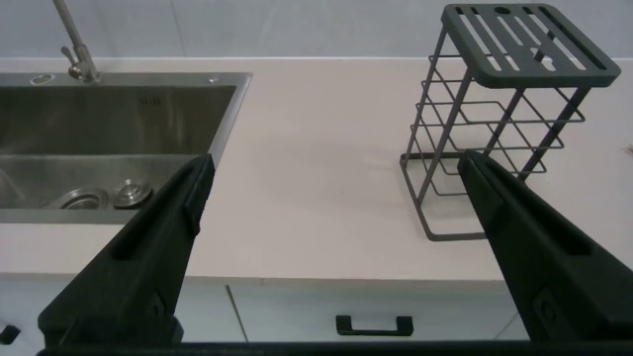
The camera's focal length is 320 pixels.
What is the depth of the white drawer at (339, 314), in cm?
40.4
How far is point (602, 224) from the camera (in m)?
0.38
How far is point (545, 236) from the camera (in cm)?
8.5
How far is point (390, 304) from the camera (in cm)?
38.4
